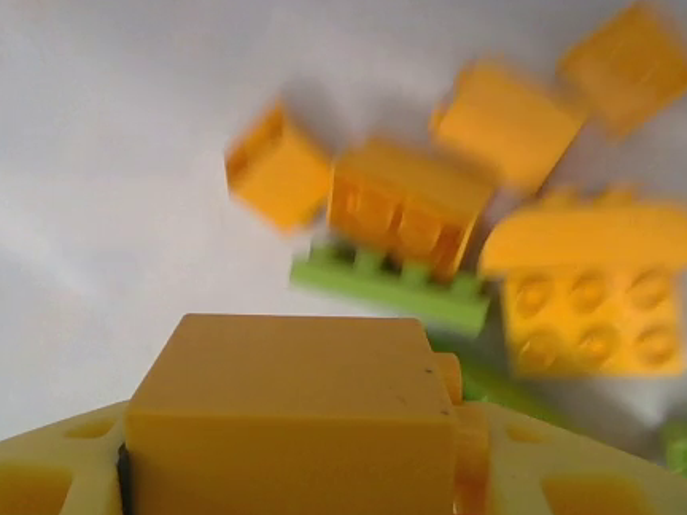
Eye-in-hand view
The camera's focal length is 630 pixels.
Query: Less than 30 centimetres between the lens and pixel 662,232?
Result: yes
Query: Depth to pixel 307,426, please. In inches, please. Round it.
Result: 3 inches, roughly.
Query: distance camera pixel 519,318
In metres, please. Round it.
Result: Looks like 0.20 metres.
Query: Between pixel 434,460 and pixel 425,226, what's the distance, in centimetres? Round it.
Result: Around 13 centimetres.
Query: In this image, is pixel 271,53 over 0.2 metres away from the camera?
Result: yes
